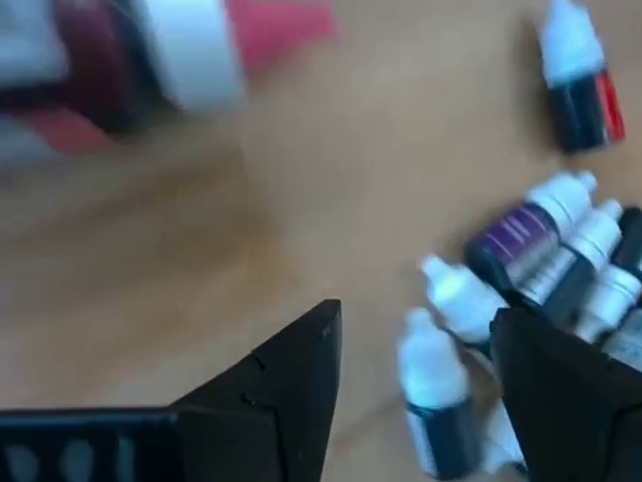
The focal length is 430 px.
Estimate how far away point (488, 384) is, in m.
0.137
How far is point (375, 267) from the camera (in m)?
0.125
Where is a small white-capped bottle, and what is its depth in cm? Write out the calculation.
Position in the image: (434, 374)
Endpoints: (406, 399), (468, 387)
Size in pixels = √((468 − 406)² + (399 − 387)²) = 63 px
Physical size ≈ 1.7 cm
Distance = focal length × physical size ÷ size in pixels = 430 × 1.7 ÷ 63 = 11.6 cm
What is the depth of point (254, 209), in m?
0.113
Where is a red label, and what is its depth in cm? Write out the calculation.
Position in the image: (614, 126)
Endpoints: (602, 72), (617, 140)
Size in pixels = √((617 − 602)² + (140 − 72)²) = 70 px
Physical size ≈ 2.1 cm
Distance = focal length × physical size ÷ size in pixels = 430 × 2.1 ÷ 70 = 12.9 cm
